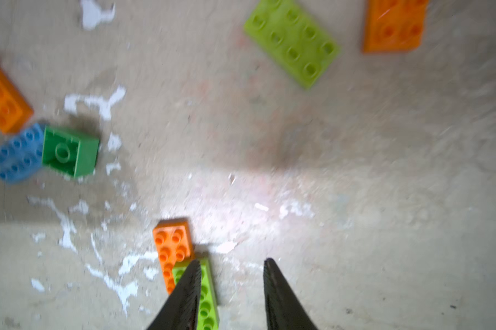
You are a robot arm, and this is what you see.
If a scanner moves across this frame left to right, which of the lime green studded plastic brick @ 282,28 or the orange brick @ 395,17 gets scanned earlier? The lime green studded plastic brick
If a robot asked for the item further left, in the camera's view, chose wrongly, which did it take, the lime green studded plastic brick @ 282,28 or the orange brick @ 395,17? The orange brick
